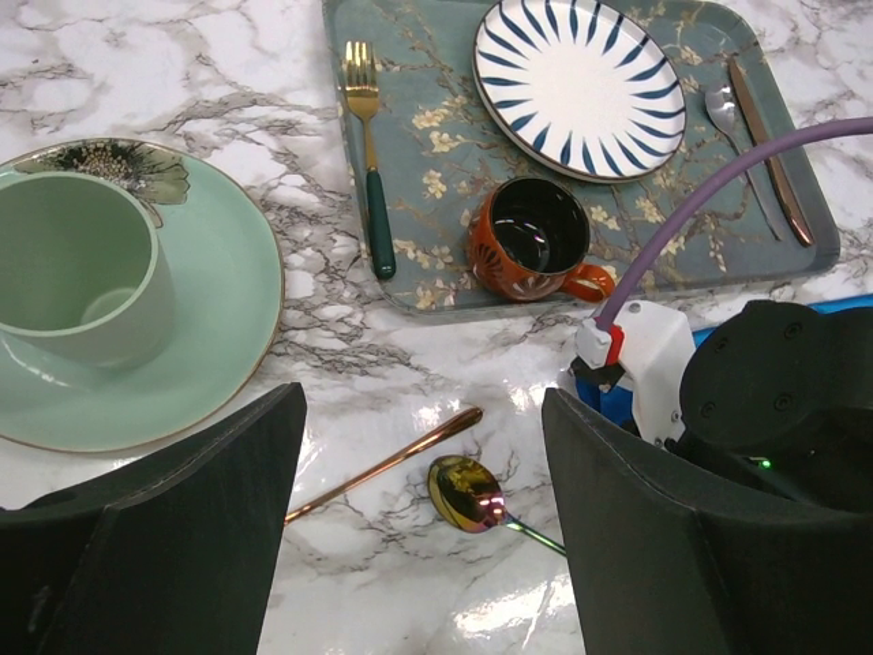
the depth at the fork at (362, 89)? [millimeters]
around 413 millimeters

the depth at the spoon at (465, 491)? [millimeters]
around 317 millimeters

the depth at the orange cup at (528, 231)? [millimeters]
around 397 millimeters

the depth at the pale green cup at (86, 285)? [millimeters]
around 306 millimeters

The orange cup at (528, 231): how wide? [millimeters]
around 80 millimeters

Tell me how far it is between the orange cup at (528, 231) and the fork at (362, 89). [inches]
around 6.7 inches

